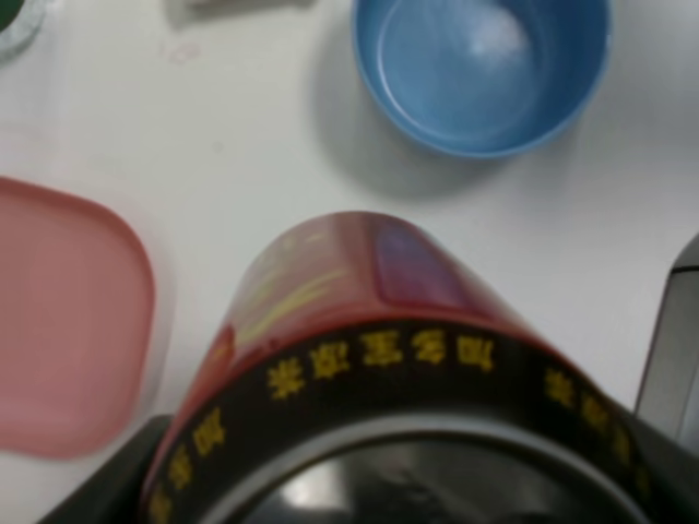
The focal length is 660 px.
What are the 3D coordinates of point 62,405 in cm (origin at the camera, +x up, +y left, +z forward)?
(-7.7, 14.9, 35.1)

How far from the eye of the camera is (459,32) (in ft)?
1.119

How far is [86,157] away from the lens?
1.140 feet

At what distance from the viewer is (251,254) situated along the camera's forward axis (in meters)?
0.348

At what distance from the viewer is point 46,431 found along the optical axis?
35.2cm

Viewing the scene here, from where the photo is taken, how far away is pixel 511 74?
1.119 ft

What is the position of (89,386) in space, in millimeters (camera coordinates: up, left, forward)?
(-68, 136, 351)

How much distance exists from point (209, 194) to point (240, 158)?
2.5 cm

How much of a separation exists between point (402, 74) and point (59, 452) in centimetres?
26.6

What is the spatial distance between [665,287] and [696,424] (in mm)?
73

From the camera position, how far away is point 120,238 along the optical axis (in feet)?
1.141

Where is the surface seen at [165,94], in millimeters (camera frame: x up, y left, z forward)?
(85, 94, 346)

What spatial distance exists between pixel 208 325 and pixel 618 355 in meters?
0.215

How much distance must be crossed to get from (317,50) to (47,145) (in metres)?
0.148

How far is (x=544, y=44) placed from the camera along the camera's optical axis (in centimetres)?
33.9

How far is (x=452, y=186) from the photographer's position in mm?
346

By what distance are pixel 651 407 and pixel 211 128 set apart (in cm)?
27.2

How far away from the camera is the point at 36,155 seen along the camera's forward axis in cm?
34.8
